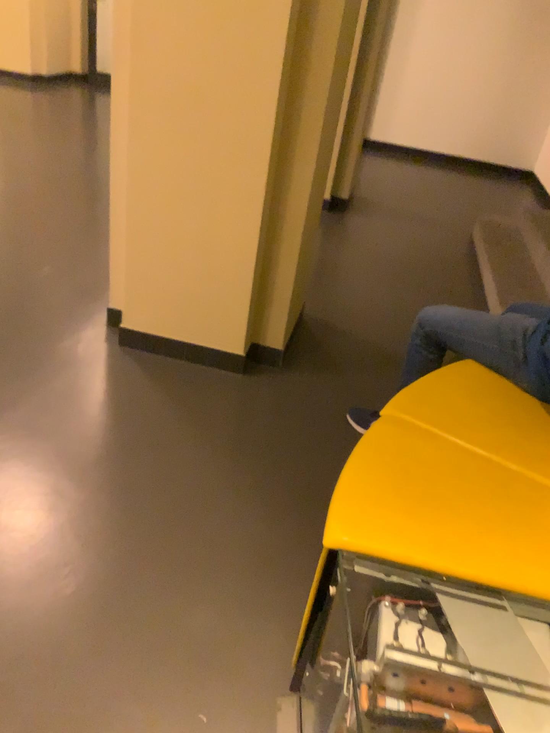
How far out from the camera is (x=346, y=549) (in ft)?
3.90

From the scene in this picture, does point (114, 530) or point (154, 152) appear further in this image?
point (154, 152)

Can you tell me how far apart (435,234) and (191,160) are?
111 inches

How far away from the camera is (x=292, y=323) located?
8.84ft

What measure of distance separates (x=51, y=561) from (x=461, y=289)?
9.36 feet

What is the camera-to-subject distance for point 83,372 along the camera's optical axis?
241 cm

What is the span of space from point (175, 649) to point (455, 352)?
4.03 feet

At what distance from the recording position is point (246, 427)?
2275mm

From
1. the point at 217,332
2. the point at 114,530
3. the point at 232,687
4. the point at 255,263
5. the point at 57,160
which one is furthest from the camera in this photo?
the point at 57,160

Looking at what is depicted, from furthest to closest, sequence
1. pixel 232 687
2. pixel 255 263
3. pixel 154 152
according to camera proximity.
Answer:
pixel 255 263, pixel 154 152, pixel 232 687

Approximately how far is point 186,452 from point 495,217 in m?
3.75

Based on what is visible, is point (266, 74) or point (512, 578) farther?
point (266, 74)

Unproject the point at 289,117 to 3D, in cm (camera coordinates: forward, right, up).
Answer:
(216, 5, 85)

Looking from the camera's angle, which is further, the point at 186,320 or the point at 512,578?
the point at 186,320

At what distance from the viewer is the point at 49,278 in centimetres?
307

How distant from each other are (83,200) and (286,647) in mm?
3414

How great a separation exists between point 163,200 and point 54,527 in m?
1.21

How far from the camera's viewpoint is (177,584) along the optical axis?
164 cm

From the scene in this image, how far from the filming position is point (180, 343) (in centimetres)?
258

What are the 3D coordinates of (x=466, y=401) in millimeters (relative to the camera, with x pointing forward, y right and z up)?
(1685, 529, -116)

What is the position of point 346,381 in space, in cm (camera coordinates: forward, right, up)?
(266, 31, -10)

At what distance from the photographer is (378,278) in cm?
374

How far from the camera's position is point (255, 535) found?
183cm
